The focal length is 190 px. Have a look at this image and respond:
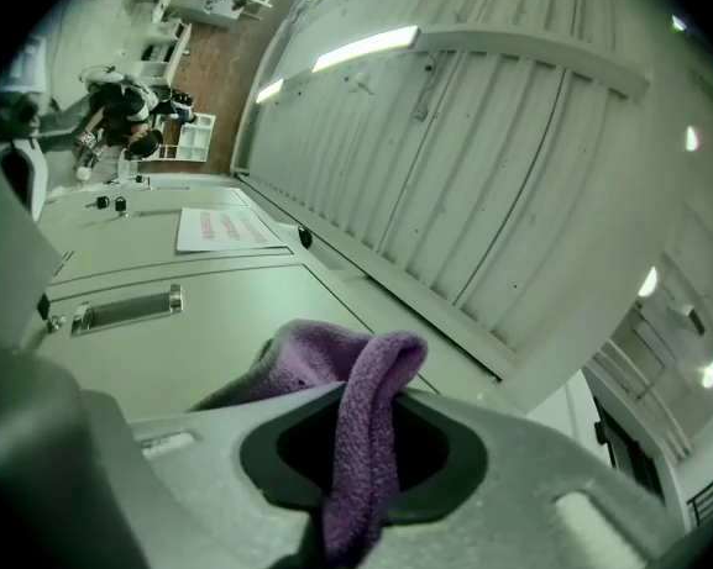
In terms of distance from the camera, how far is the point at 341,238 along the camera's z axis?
1.679 metres

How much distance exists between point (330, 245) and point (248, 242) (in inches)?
55.36

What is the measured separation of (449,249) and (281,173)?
291.4cm

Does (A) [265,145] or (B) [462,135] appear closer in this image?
(B) [462,135]

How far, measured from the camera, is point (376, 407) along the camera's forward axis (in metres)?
0.079

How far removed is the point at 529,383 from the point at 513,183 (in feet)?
3.554

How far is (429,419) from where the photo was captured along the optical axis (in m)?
0.062

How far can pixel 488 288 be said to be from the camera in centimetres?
98.1

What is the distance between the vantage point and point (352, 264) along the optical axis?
1.483m

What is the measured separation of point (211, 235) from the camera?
0.241m

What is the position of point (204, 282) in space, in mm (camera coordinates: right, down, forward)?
(-154, -4, 163)

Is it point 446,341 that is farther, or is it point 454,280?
point 454,280

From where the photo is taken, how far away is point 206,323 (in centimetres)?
12.6

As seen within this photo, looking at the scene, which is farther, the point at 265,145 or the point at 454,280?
the point at 265,145

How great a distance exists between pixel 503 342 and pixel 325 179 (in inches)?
87.83

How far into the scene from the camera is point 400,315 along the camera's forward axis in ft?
3.692

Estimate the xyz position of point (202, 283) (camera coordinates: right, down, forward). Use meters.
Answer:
(-0.155, -0.002, 0.160)
